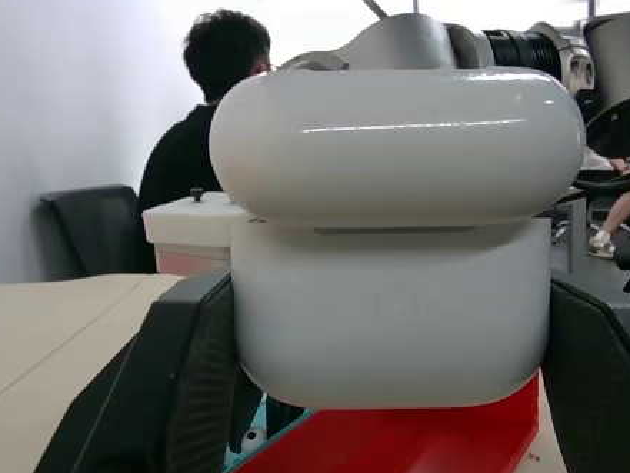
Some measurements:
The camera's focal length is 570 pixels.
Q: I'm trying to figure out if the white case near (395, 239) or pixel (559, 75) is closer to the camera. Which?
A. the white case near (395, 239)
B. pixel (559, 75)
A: A. the white case near (395, 239)
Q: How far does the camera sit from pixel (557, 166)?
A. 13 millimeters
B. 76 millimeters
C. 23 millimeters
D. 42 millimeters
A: B. 76 millimeters
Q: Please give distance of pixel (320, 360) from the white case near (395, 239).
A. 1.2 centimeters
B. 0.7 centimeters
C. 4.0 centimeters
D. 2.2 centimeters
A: D. 2.2 centimeters
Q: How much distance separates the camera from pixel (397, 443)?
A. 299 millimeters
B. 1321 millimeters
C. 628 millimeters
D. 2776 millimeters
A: A. 299 millimeters
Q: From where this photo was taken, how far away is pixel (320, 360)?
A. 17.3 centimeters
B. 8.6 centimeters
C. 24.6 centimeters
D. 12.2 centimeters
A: B. 8.6 centimeters
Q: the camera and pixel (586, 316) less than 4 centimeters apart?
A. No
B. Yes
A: A. No
